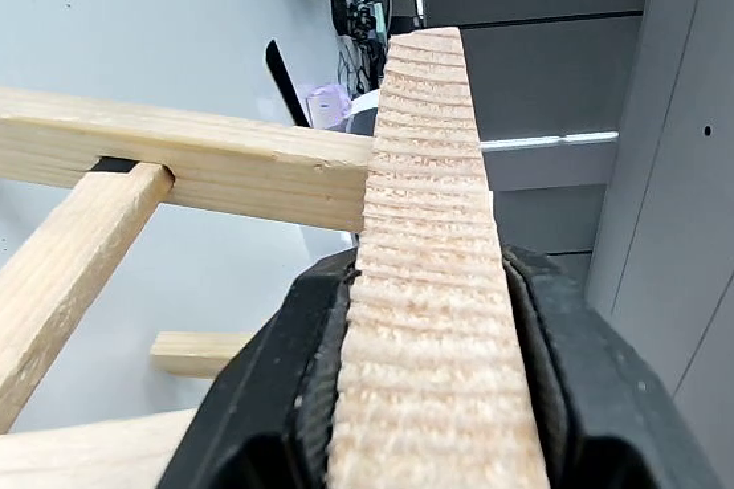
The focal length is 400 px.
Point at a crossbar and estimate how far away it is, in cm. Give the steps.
Position in the image: (58, 281)
Edge pixels: (10, 258), (87, 311)
Size in pixels = sqrt((87 - 10)^2 + (311 - 258)^2) = 93 px
Physical size: about 2.5 cm
Distance = focal length * physical size / size in pixels = 400 * 2.5 / 93 = 10.8 cm
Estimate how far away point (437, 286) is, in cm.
7.2
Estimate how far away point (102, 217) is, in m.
0.119
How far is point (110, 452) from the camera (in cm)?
7.5
